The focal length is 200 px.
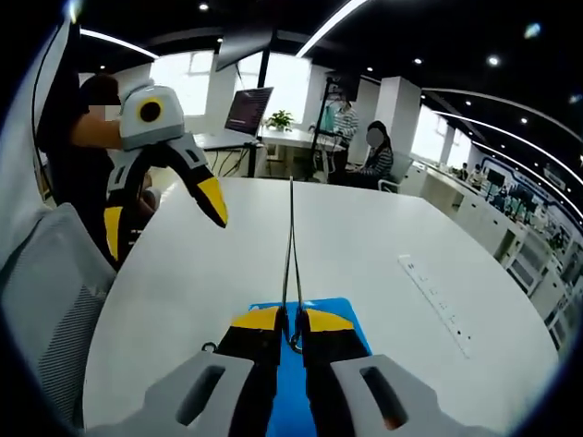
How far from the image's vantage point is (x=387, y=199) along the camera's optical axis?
775 millimetres

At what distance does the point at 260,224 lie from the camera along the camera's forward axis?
0.44 m

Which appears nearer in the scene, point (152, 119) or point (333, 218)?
point (152, 119)

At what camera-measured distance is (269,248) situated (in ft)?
1.23

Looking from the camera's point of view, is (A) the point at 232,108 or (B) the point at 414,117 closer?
(A) the point at 232,108

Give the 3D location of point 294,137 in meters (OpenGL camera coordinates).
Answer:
(0.034, 1.058, -2.387)

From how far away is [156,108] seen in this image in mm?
137

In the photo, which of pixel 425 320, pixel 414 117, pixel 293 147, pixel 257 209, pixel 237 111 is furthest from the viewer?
pixel 414 117

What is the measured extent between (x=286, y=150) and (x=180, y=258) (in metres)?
3.00

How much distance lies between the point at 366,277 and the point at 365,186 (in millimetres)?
1834

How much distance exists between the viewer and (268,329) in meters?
0.08

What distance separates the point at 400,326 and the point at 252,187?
56.8 cm

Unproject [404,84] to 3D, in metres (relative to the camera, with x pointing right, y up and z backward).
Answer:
(2.329, 2.807, -2.841)

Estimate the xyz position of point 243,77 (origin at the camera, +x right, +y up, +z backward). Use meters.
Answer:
(-1.047, 3.060, -3.323)

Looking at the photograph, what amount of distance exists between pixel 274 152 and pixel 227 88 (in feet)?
6.25

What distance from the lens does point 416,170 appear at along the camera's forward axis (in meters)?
2.61

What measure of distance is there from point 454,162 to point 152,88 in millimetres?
6844

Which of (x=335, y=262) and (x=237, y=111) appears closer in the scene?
(x=335, y=262)

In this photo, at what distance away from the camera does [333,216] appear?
53.4cm

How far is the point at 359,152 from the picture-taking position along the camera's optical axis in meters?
4.40

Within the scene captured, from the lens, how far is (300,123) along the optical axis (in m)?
4.02

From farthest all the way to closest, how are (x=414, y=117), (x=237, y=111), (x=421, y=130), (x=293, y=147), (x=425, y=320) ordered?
(x=421, y=130)
(x=414, y=117)
(x=293, y=147)
(x=237, y=111)
(x=425, y=320)

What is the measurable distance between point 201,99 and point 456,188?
5013 mm
